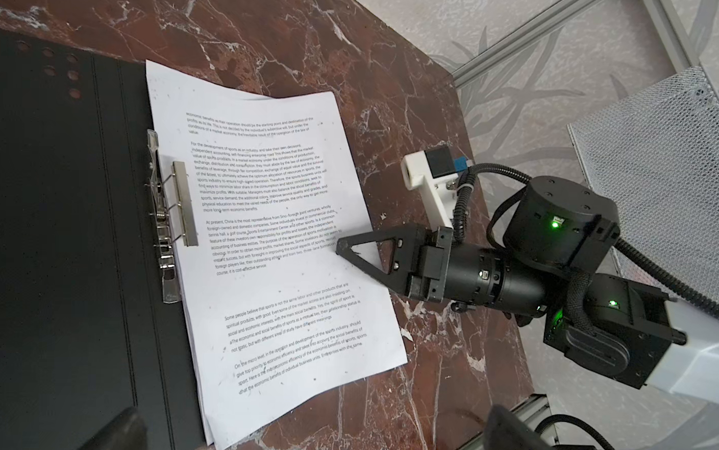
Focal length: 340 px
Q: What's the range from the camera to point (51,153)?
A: Roughly 22.1 cm
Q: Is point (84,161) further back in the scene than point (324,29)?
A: No
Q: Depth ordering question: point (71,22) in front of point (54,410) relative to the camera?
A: No
